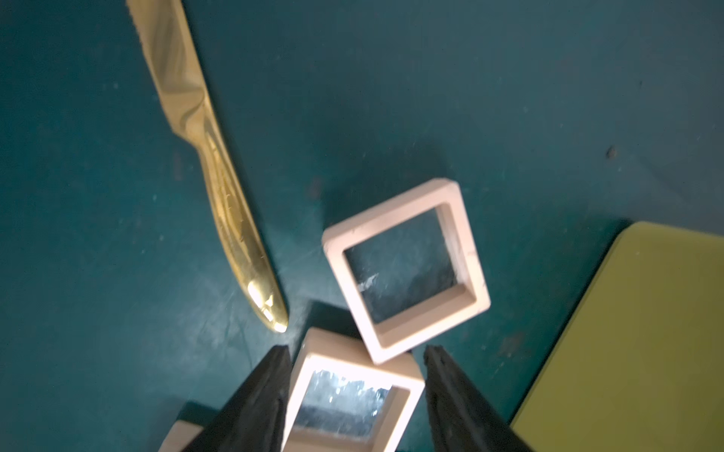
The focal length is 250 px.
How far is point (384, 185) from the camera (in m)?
0.131
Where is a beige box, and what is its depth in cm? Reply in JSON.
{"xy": [390, 336], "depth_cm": 13.6}
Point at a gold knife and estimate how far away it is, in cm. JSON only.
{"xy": [159, 17], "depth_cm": 10.1}
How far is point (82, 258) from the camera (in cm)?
11.7
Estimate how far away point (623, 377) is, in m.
0.137
